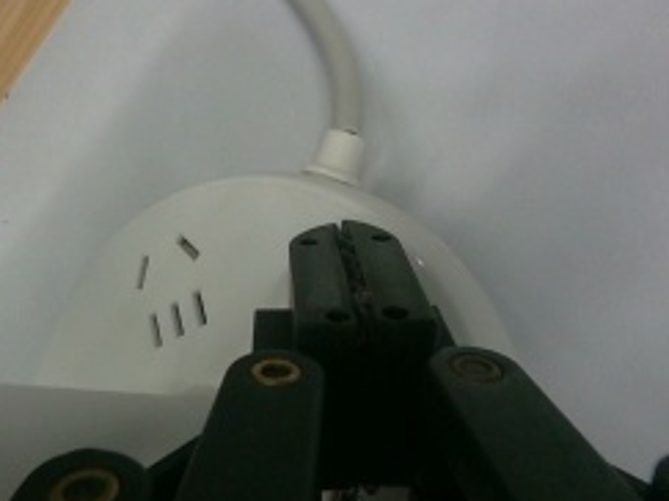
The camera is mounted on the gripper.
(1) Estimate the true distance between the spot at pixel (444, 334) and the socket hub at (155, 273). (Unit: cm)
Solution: Going straight from the spot at pixel (444, 334) to the socket hub at (155, 273) covers 7.2 cm.
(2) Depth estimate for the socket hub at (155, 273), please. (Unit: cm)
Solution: The socket hub at (155, 273) is at a depth of 13.1 cm.
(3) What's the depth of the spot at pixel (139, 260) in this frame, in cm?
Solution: The range from the camera to the spot at pixel (139, 260) is 13.4 cm.
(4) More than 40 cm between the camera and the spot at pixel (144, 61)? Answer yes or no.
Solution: No.
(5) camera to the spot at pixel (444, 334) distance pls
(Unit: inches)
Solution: The distance between the lens and the spot at pixel (444, 334) is 3.4 in.
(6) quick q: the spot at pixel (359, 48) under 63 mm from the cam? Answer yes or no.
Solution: No.
